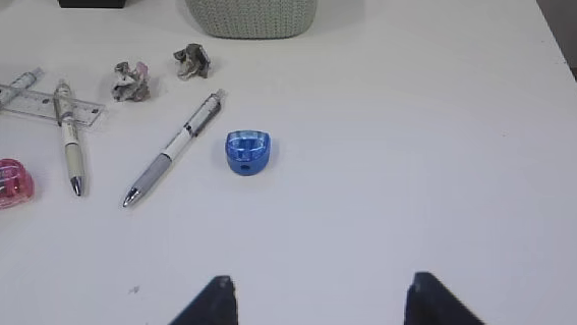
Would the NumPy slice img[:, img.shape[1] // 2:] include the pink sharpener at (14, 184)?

No

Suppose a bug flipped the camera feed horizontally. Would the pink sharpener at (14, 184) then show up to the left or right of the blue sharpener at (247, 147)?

Right

